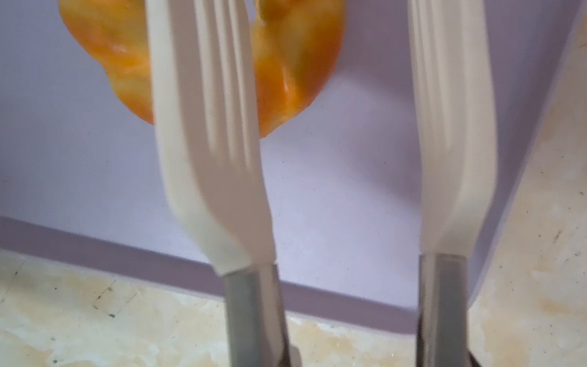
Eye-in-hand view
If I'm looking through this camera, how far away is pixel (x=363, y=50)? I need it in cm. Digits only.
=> 14.1
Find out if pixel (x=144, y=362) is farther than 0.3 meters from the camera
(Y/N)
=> N
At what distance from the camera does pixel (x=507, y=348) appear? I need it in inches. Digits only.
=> 7.0
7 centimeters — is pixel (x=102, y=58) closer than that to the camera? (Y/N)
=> N
